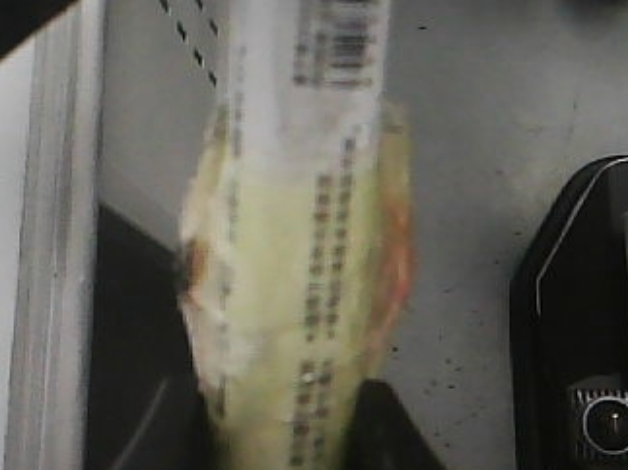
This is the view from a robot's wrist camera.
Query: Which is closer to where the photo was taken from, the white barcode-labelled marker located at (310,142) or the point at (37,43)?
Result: It's the white barcode-labelled marker located at (310,142).
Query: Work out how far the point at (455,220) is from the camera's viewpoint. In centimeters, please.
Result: Its depth is about 107.3 centimeters.
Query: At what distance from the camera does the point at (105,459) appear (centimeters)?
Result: Somewhere near 25.9 centimeters.
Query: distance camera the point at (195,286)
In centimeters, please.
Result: Depth: 10.7 centimeters.
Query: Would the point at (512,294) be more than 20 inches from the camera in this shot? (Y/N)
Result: Y
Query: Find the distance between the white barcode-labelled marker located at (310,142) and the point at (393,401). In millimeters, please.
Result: I get 35 millimeters.
